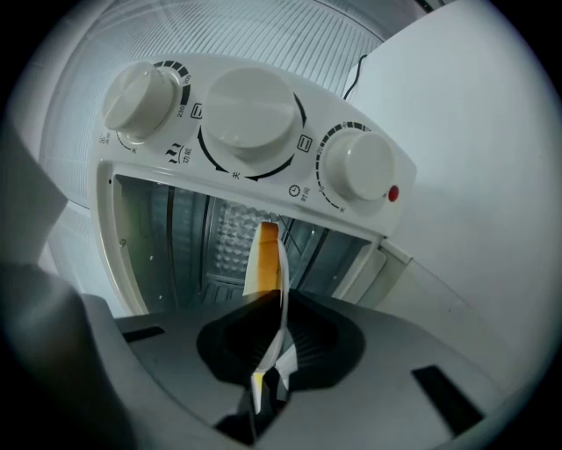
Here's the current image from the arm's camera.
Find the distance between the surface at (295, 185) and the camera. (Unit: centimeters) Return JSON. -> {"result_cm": 6.8}
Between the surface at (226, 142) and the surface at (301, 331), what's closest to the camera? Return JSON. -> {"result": "surface at (226, 142)"}
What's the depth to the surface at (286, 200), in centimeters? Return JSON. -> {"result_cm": 7.0}
